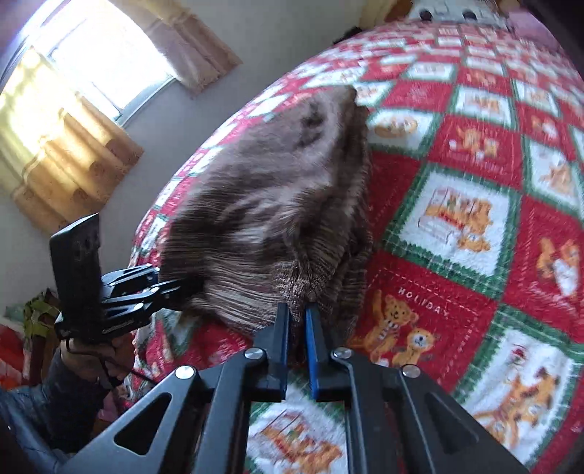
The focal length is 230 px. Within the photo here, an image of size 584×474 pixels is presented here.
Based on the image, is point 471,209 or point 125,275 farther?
point 125,275

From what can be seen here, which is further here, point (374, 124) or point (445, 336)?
point (374, 124)

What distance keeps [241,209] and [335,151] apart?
0.087 metres

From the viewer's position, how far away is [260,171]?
0.186 m

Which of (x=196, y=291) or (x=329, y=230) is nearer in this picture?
(x=329, y=230)

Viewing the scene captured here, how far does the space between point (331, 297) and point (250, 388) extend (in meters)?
0.073

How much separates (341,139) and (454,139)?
113 mm

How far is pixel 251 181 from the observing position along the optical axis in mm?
186

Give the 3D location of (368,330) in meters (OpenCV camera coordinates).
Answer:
(0.043, 0.045, 0.119)

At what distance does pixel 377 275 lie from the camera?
0.133 m

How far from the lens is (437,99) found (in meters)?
0.185

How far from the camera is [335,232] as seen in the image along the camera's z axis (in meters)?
0.131

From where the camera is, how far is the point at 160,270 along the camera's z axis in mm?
191

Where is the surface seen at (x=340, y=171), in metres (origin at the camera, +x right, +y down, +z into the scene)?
(0.033, -0.058, 0.153)

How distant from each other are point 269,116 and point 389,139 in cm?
29.4

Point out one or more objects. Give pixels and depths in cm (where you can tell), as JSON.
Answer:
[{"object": "quilt", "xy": [456, 152], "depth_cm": 14.2}, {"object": "curtains", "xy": [69, 160]}]

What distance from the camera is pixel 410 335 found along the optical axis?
0.342 feet

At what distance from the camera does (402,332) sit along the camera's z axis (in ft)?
0.354
